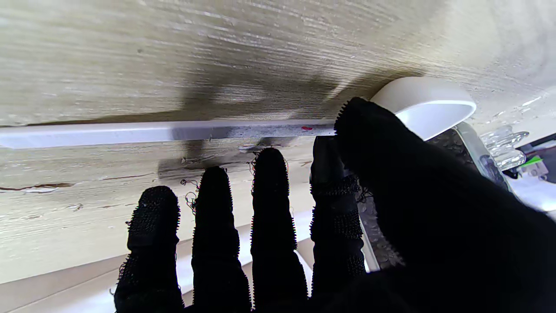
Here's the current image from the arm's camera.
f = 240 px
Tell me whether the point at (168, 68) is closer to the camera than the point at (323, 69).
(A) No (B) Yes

(B) Yes

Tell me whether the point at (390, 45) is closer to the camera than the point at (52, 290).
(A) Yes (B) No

(A) Yes

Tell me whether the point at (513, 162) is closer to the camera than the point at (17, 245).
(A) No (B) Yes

(A) No

